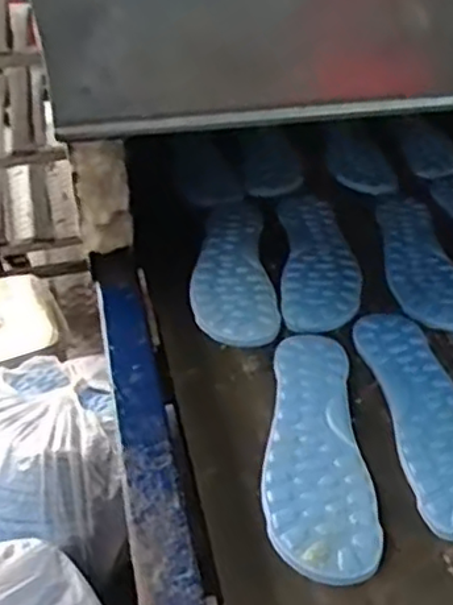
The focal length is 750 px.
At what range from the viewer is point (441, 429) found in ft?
1.87

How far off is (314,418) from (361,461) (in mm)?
55

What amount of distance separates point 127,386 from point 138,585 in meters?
0.19

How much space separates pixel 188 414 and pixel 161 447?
54 mm

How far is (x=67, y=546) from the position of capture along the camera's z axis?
3.084ft

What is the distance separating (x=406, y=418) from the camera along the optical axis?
58.2 cm

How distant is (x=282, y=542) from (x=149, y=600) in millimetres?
95

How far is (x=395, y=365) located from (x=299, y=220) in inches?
10.34

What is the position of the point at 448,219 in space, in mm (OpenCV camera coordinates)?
(276, -102, 910)

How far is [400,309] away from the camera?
71.4 cm

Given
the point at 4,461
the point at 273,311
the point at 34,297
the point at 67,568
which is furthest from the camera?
the point at 34,297

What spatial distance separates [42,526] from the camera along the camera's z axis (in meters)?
0.95

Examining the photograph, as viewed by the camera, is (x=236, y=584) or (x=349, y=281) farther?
(x=349, y=281)

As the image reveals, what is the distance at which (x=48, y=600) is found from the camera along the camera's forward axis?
81.5cm

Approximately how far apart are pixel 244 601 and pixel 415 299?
359mm

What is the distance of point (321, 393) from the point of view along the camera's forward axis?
607 mm

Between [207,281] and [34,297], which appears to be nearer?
[207,281]

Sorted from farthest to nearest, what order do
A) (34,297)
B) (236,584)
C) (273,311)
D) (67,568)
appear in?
(34,297) > (67,568) > (273,311) > (236,584)

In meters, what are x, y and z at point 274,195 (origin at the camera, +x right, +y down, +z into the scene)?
(0.061, -0.127, 0.922)

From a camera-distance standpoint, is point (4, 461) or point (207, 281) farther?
point (4, 461)

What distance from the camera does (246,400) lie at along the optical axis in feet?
2.07

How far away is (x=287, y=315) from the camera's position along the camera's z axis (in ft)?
2.33

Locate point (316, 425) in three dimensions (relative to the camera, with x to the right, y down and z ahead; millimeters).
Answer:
(72, 98, 584)
